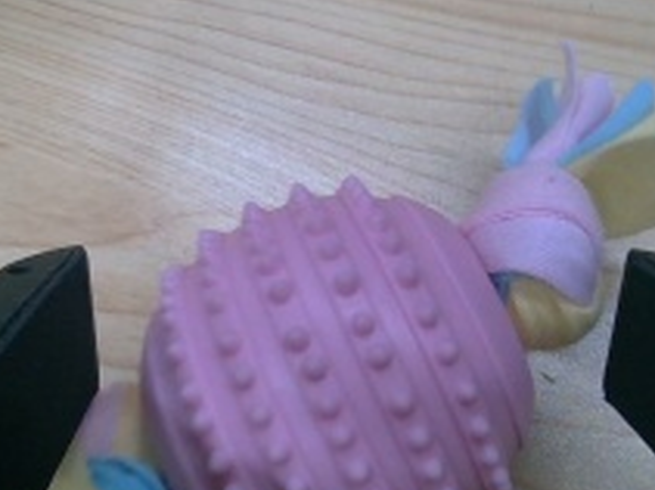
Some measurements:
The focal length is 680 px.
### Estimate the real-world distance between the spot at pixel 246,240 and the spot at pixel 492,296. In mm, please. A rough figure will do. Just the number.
32

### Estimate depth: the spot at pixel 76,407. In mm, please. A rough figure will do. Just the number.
85

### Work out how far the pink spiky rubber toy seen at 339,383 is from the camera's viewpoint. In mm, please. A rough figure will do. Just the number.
80

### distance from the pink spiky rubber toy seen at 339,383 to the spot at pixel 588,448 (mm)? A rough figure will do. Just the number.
67

